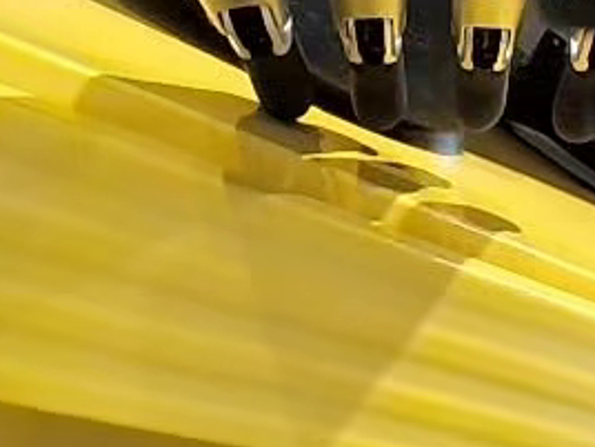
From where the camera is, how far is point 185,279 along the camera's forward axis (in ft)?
0.423

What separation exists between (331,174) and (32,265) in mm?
55

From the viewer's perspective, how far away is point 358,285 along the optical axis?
0.132 metres

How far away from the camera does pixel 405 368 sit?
0.141 meters

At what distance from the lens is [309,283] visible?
5.15 inches

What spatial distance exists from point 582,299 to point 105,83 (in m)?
0.103

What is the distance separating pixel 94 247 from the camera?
124 mm

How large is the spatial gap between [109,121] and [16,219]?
0.071 ft

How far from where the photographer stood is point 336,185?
135 mm

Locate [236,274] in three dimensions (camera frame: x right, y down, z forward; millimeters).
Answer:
(-11, 9, 129)

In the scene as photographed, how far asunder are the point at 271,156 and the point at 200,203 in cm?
1.7

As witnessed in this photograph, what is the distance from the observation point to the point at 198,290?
0.428 ft

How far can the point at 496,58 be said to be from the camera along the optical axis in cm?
17.1

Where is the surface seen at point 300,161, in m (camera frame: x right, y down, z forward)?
(0.001, -0.012, 0.139)

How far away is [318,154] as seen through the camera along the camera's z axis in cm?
13.8

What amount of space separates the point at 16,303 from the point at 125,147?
0.112ft

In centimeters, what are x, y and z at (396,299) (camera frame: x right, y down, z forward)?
(1.9, 1.5, 13.3)
